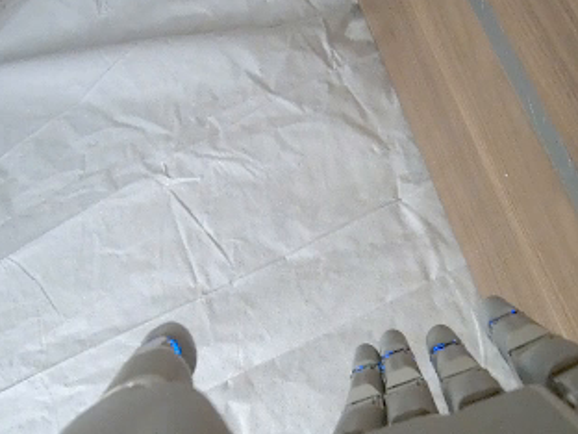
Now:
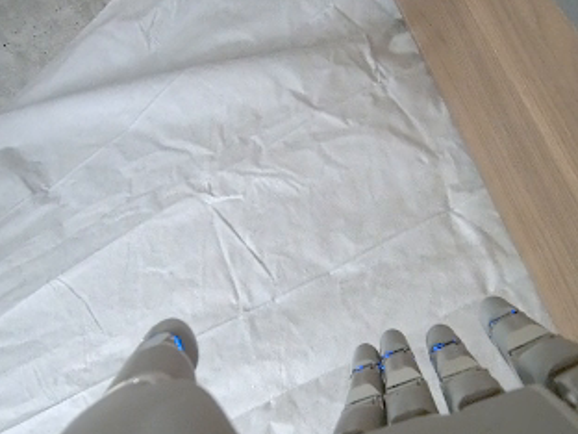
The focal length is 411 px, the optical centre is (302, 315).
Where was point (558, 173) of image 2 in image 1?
[487, 178]
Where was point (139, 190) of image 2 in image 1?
[93, 167]
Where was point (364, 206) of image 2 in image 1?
[318, 193]
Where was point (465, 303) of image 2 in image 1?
[410, 290]
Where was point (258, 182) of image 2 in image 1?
[215, 165]
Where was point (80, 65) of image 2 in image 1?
[24, 28]
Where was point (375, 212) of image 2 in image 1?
[329, 199]
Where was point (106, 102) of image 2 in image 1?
[54, 71]
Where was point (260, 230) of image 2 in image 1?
[217, 214]
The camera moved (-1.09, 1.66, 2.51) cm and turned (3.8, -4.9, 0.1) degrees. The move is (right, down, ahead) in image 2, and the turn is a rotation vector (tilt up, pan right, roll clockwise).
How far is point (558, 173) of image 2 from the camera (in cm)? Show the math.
Match in image 1: (487, 178)
Lens distortion: small, but non-square pixels can throw off triangulation
Depth: about 32.4 cm
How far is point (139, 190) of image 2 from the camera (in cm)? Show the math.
Match in image 1: (93, 167)
Lens distortion: small, but non-square pixels can throw off triangulation
Depth: about 67.3 cm
